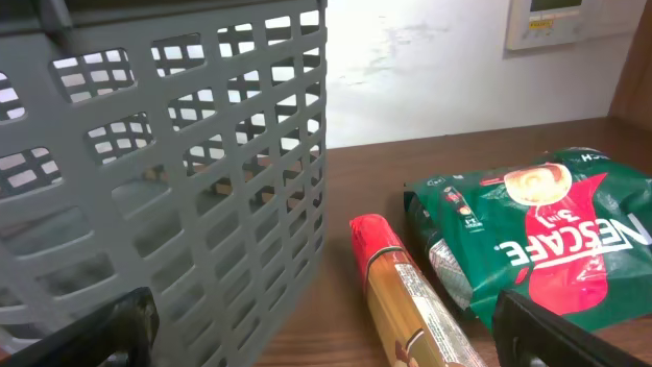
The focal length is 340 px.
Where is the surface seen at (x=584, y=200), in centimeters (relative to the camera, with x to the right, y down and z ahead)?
(22.6, 1.5, 29.3)

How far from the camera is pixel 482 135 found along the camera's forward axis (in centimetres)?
61.8

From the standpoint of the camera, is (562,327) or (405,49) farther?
(405,49)

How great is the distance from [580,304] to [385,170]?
0.32 meters

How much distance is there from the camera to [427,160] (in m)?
0.55

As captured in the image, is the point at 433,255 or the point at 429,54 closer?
the point at 433,255

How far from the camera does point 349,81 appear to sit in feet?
1.90

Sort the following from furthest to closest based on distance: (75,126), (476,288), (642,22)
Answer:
1. (642,22)
2. (476,288)
3. (75,126)

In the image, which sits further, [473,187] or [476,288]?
[473,187]

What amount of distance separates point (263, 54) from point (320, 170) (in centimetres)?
11.4

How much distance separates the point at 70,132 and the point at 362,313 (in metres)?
0.26

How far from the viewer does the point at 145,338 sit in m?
0.09

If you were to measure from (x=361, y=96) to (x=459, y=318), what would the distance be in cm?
41.1

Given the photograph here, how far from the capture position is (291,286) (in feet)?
0.93

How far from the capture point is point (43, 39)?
0.307 ft

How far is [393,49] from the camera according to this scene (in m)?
0.56

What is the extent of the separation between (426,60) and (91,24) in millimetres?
551

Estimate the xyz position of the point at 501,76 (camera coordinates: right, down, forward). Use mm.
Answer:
(308, -188, 589)

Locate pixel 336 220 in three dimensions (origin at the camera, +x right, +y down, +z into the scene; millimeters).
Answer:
(13, 47, 429)

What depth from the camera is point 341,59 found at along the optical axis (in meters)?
0.56

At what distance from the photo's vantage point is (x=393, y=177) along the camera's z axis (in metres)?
0.51

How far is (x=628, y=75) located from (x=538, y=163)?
1.484 ft

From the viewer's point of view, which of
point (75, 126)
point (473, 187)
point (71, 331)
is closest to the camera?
point (71, 331)
